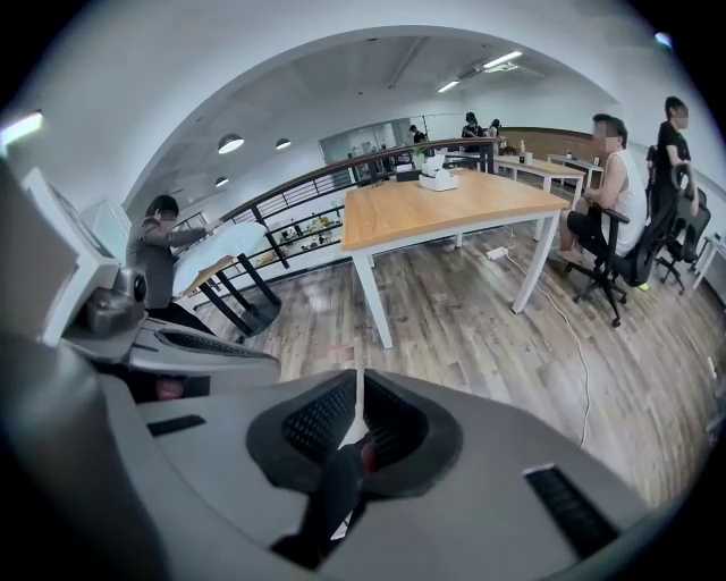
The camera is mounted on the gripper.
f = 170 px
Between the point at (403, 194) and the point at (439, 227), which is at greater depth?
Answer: The point at (403, 194).
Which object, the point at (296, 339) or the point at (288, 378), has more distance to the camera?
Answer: The point at (296, 339).
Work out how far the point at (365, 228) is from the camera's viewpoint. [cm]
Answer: 58.8cm.
